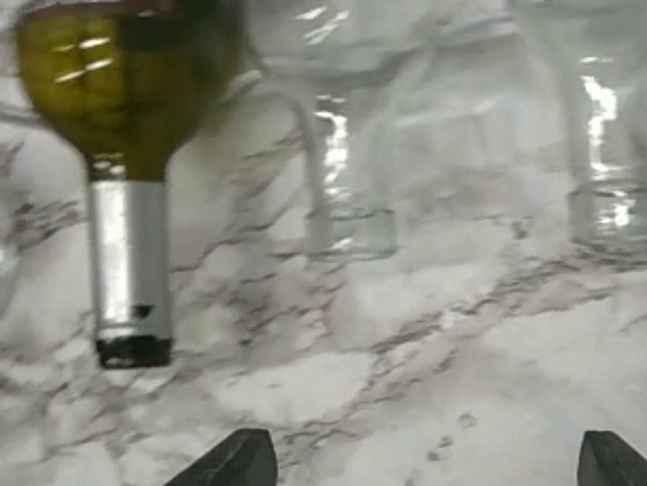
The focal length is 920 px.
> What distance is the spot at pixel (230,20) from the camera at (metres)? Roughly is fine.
roughly 0.38 metres
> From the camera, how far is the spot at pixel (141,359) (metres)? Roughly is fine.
roughly 0.35 metres
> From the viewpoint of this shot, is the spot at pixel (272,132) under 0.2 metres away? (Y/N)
N
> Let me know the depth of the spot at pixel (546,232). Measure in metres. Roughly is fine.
roughly 0.31 metres
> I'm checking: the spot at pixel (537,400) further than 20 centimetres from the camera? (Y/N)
Y
